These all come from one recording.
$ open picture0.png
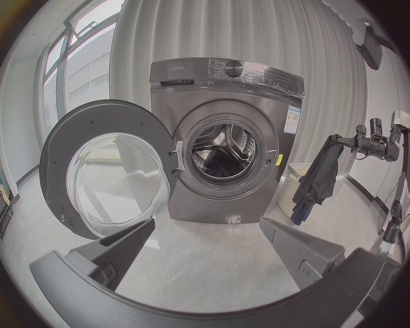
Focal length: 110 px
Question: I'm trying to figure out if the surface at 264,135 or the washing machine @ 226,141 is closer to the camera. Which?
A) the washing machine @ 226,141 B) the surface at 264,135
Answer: B

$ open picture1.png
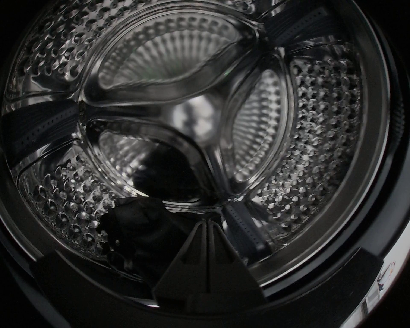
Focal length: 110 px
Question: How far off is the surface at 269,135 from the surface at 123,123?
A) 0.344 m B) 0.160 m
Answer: A

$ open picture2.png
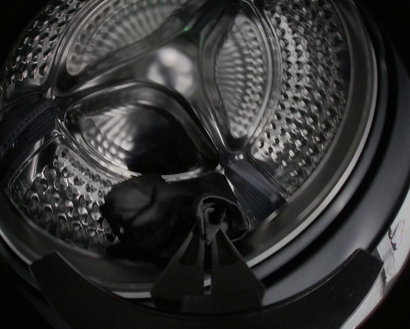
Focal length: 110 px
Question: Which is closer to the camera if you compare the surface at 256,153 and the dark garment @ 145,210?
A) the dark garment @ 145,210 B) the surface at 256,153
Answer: A

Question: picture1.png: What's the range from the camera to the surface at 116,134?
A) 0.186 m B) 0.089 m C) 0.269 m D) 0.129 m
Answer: A

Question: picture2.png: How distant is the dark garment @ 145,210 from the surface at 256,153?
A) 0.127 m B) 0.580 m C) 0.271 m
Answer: C

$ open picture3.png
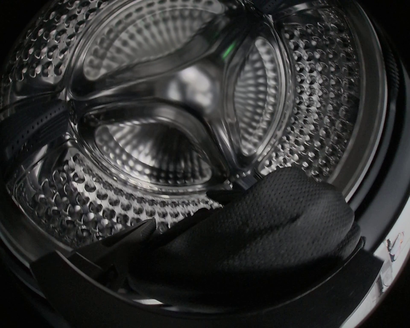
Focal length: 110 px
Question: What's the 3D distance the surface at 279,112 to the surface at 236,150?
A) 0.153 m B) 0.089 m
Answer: A

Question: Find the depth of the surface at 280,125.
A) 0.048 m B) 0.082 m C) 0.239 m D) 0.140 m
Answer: C

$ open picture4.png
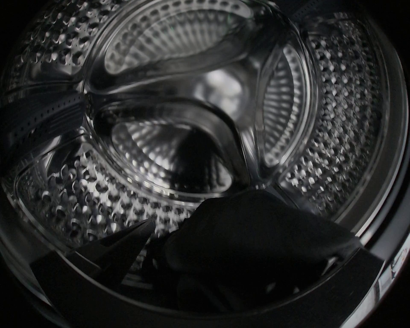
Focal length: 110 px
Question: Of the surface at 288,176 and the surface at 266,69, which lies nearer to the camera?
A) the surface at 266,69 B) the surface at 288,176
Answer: A

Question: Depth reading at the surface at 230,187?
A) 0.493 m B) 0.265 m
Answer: B

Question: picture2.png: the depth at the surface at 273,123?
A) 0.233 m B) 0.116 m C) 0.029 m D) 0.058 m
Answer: A

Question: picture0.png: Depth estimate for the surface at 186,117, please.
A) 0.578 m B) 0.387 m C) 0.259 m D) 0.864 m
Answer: B

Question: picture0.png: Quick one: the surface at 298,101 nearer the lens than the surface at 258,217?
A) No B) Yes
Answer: B

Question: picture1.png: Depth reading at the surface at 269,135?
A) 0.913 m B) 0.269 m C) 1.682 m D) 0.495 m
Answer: B

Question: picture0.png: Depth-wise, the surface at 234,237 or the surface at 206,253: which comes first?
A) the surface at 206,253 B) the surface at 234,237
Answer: A

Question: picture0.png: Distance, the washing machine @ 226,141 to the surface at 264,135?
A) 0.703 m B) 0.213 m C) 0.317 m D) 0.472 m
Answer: C

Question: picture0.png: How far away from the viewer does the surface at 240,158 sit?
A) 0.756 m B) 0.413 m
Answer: A

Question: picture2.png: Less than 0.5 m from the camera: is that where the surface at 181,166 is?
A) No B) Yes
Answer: B

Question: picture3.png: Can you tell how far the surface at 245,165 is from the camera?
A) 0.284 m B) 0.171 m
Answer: A

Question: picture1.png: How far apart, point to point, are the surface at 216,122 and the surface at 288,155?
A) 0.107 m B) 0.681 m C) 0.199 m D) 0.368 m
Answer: C

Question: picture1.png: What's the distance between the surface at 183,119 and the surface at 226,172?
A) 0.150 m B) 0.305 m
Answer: A

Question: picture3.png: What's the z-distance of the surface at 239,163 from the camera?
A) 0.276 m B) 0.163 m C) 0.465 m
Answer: A

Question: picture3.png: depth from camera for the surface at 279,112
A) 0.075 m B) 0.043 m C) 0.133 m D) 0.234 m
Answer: D

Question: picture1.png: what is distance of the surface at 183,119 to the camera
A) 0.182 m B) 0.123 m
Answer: A

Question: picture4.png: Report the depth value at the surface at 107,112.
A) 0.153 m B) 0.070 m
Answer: A

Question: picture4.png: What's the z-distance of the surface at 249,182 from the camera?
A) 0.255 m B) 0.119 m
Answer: A

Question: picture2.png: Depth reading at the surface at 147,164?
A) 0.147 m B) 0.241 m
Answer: B

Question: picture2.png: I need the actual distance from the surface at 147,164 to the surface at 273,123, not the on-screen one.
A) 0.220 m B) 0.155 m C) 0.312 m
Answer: C

